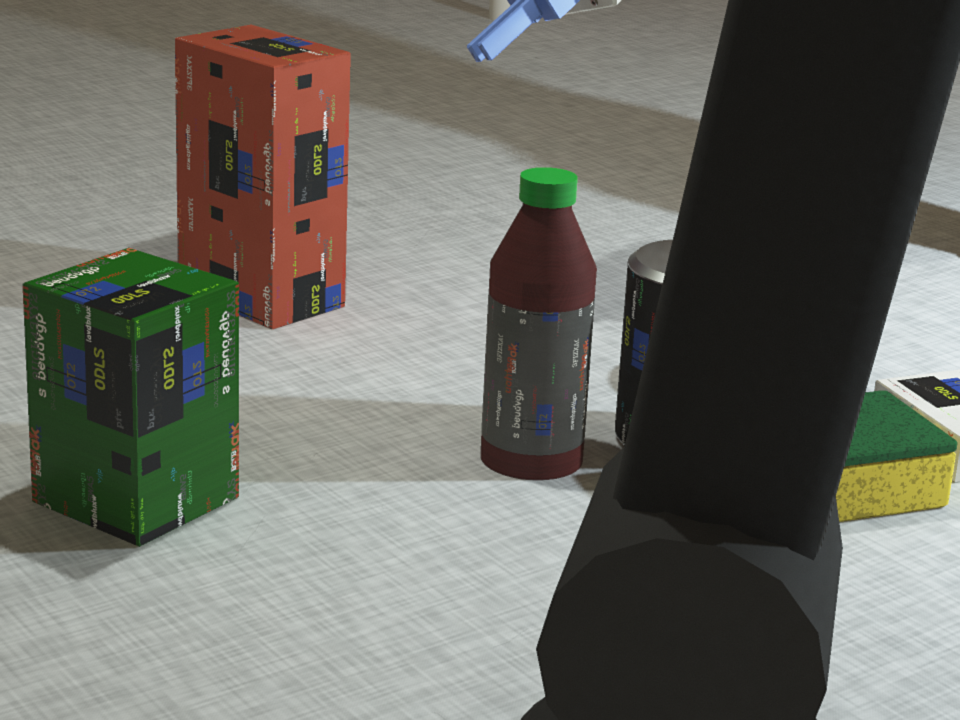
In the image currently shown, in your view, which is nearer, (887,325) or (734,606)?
(734,606)

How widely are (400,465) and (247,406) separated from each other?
0.12 m

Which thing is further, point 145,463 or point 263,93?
point 263,93

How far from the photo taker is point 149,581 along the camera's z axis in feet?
3.08

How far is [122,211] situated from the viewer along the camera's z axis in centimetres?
145.3

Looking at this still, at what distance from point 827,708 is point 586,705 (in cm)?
20.0

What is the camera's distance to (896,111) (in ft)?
2.05

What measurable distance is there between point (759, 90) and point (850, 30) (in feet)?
0.12

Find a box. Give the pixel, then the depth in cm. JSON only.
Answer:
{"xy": [132, 393], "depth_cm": 94.0}

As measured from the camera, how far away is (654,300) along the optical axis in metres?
1.06

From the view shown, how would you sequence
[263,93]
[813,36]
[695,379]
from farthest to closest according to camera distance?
[263,93]
[695,379]
[813,36]

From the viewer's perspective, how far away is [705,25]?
2.13 meters

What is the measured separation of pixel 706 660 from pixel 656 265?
16.14 inches

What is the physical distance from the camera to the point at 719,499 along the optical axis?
0.68 meters

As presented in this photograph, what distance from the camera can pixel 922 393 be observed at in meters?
1.13

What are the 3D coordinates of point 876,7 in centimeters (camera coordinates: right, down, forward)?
(12.3, -10.9, 60.8)

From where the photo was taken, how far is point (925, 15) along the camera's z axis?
612 millimetres

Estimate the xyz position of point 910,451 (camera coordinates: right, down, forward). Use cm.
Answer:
(22.5, 4.8, 102.9)
